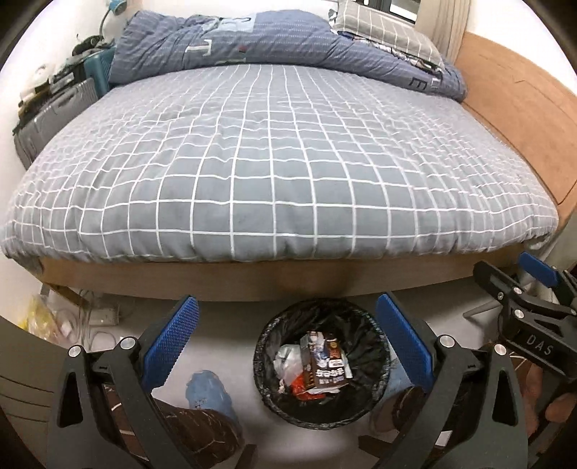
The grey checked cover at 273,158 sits 29.3 centimetres from the camera.
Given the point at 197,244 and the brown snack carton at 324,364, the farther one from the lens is the brown snack carton at 324,364.
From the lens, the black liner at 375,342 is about 41.9 centimetres away.
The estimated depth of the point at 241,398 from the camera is 51.8 centimetres.
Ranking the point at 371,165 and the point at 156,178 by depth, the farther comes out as the point at 371,165.
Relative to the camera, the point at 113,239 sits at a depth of 23.7 centimetres.
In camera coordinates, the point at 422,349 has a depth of 6.4 centimetres.
